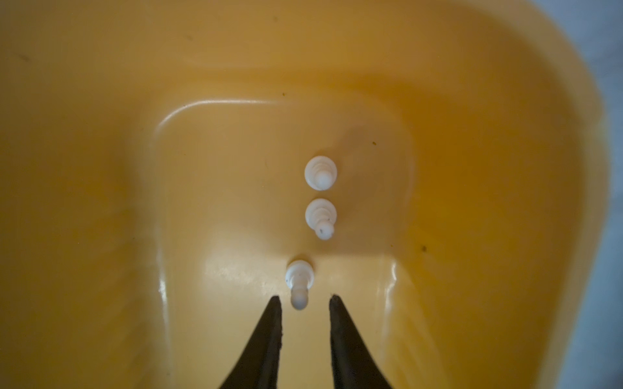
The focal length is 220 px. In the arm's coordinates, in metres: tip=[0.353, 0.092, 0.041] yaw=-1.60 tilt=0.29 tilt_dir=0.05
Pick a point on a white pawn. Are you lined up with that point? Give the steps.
White pawn: pixel (299, 279)
Where the gripper would land: (301, 285)
Offset right in the image: about -0.001 m
Offset up in the image: about -0.001 m
Image right, in the arm's axes = (cos(yaw), sin(yaw)) = (cos(-1.60), sin(-1.60)) = (-0.029, -1.000)
Image up, in the arm's axes = (-sin(yaw), cos(yaw)) = (1.000, -0.029)
Move = offset right * image right + offset up * image up = -0.001 * (-0.029, -1.000) + (-0.001) * (1.000, -0.029) = (-0.001, 0.001) m
Goal = tip + move = (0.353, 0.092) + (-0.001, 0.001) = (0.352, 0.093) m
Distance to move = sqrt((-0.001)^2 + 0.001^2) = 0.001 m
Lined up (within 0.02 m)? 0.001 < 0.02, so yes
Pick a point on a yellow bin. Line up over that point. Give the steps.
Yellow bin: pixel (101, 202)
Where the gripper would land: (301, 285)
Offset right in the image: about -0.085 m
Offset up in the image: about 0.043 m
Image right, in the arm's axes = (cos(yaw), sin(yaw)) = (cos(-1.60), sin(-1.60)) = (-0.029, -1.000)
Image up, in the arm's axes = (-sin(yaw), cos(yaw)) = (1.000, -0.029)
Move = offset right * image right + offset up * image up = -0.085 * (-0.029, -1.000) + 0.043 * (1.000, -0.029) = (0.045, 0.084) m
Goal = tip + move = (0.353, 0.092) + (0.045, 0.084) = (0.398, 0.176) m
Distance to move = sqrt(0.045^2 + 0.084^2) = 0.095 m
Lined up to begin with (within 0.02 m)? 0.095 >= 0.02, so no
